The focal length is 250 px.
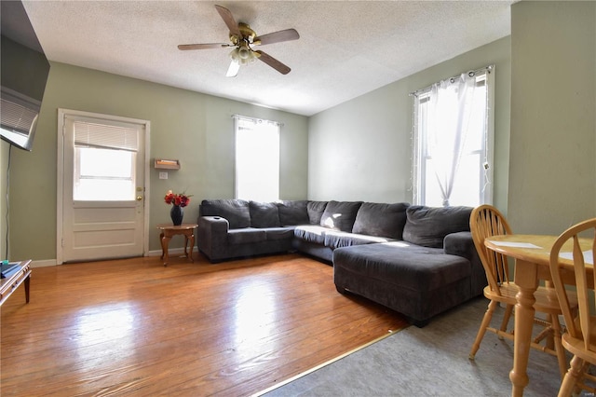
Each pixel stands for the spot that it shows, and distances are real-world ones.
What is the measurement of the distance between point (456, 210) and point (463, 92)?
1371 mm

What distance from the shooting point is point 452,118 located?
9.97 feet

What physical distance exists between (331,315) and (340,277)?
0.48m

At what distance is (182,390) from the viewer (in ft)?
4.14

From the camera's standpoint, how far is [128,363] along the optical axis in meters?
1.46

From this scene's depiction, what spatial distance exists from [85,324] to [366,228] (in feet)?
10.0

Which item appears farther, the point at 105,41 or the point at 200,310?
the point at 105,41

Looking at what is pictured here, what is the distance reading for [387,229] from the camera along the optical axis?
3.29 meters

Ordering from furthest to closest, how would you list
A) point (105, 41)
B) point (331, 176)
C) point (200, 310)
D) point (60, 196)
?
point (331, 176)
point (60, 196)
point (105, 41)
point (200, 310)

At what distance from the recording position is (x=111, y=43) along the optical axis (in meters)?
2.87

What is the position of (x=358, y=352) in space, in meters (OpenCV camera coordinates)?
(0.37, 0.96, 1.58)

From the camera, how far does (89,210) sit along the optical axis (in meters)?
3.56

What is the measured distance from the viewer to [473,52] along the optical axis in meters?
2.91

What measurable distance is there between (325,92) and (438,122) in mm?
1867

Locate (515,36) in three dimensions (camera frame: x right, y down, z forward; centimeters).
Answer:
(191, -142, 224)

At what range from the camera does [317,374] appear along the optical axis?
1.39 m

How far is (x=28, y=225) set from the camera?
10.6ft

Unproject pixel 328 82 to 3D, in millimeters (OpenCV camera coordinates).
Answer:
(457, -1750, 3844)

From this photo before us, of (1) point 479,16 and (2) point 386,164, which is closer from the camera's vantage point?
(1) point 479,16

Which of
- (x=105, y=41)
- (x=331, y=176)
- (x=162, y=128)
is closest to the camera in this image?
(x=105, y=41)

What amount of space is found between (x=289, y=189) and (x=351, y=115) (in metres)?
1.90

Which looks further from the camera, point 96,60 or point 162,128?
point 162,128

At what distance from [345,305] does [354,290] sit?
157mm
